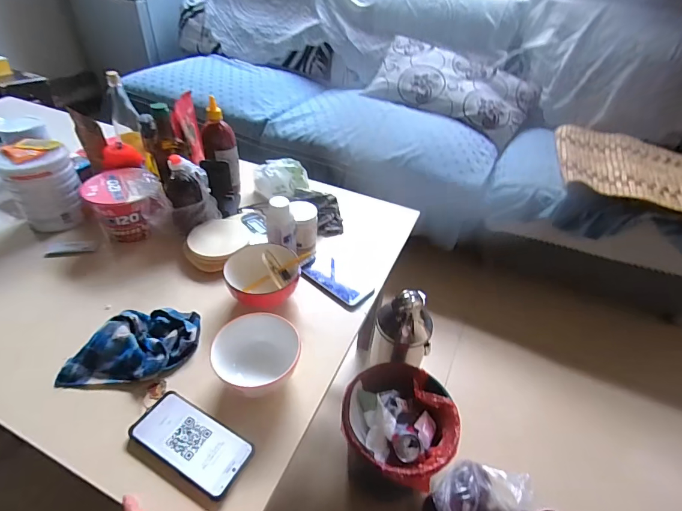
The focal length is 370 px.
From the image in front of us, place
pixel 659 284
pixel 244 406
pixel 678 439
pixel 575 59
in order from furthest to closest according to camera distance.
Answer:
pixel 575 59 → pixel 659 284 → pixel 678 439 → pixel 244 406

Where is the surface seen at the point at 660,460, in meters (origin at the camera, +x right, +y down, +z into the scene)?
(1.071, 0.688, 1.257)

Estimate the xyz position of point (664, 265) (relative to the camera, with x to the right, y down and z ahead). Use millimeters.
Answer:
(1154, 35, 1336)

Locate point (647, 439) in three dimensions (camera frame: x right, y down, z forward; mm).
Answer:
(1050, 630, 1283)

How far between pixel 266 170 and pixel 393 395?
63.3 centimetres

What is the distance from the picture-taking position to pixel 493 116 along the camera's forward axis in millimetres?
1613

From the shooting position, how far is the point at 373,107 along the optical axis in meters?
1.666

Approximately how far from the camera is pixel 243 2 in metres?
2.160

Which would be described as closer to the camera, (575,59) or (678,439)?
(678,439)

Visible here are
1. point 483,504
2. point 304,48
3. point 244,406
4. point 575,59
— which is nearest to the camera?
point 244,406

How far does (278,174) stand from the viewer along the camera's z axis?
94.5 centimetres

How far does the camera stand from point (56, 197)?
2.631 feet

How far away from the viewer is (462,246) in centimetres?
150.3

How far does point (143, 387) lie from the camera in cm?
56.3

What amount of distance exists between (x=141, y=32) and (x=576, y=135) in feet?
8.095

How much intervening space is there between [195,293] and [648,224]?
1.397 meters

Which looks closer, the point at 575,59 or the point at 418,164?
the point at 418,164

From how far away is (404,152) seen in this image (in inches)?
56.92

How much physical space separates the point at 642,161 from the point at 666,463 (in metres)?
1.052

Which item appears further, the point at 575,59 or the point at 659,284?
the point at 575,59

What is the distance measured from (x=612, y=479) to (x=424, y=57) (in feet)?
6.196

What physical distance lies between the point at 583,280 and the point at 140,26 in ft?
9.199

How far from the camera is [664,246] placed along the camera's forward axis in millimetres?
1267
